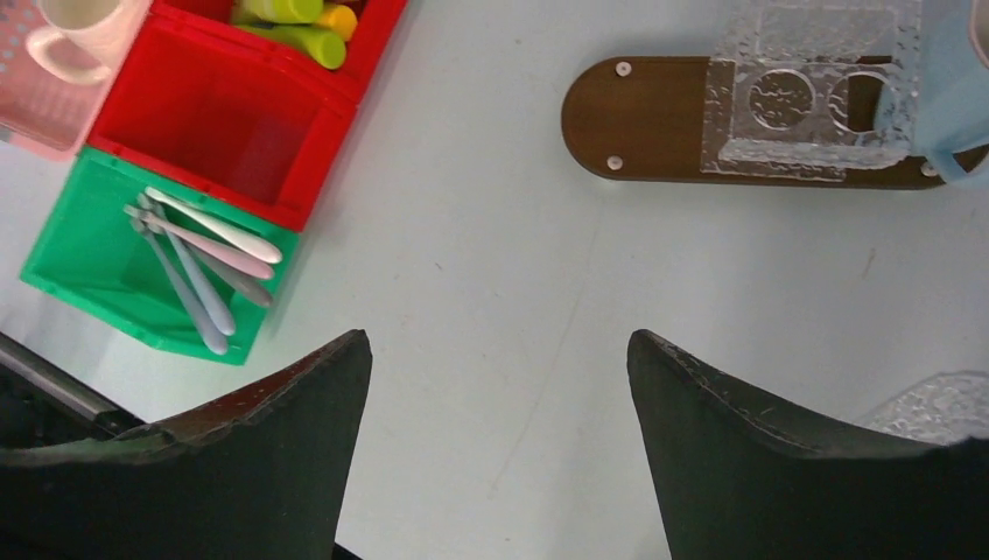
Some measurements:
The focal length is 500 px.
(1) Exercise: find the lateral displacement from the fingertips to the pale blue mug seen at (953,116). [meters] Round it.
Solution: Right: 0.26 m.
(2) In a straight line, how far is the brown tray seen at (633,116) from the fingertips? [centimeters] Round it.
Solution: 30 cm.
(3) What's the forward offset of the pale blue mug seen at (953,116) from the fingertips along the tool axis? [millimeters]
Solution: 177 mm.
